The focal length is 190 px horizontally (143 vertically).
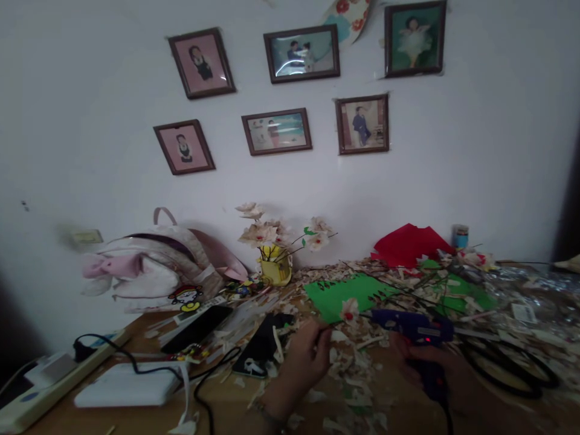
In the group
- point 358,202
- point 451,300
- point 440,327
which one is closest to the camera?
point 440,327

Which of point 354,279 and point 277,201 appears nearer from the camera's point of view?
point 354,279

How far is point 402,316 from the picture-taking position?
226 millimetres

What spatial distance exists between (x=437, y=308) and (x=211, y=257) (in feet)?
2.469

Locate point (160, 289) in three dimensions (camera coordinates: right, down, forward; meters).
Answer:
(-0.317, 0.239, 0.515)

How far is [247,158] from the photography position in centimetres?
64.8

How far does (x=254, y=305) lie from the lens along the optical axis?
0.551m

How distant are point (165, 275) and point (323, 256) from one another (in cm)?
47.2

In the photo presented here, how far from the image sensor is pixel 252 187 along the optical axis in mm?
679

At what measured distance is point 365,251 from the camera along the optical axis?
67.6cm

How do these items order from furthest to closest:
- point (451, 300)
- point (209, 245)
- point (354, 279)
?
1. point (209, 245)
2. point (354, 279)
3. point (451, 300)

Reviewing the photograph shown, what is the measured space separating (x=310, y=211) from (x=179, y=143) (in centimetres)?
52.5

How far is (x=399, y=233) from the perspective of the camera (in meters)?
0.633

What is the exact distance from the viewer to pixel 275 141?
60.4 cm

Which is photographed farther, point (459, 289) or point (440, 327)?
point (459, 289)

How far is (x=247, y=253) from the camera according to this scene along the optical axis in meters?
0.772

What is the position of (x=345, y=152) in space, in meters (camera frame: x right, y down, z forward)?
(0.176, -0.277, 0.579)

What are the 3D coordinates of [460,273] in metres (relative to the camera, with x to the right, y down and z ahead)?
(0.518, 0.226, 0.518)

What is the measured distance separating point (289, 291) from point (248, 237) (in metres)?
0.318

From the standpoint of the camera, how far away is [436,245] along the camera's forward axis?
2.070ft

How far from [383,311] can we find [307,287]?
364 mm

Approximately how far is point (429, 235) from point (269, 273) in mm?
583

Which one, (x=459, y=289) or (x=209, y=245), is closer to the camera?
(x=459, y=289)
